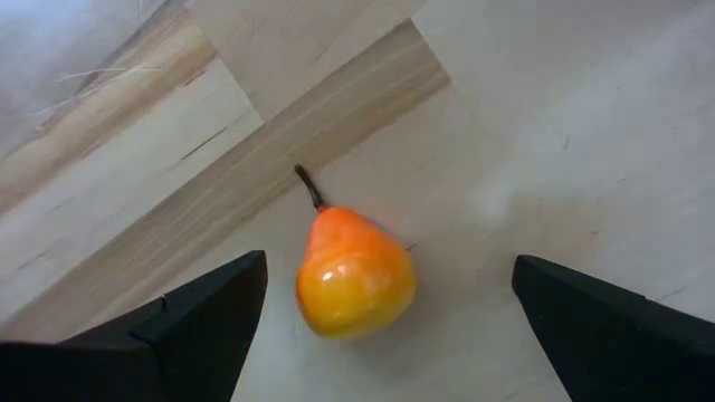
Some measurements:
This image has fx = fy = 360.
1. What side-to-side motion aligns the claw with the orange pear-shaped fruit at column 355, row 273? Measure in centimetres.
left: 1.1 centimetres
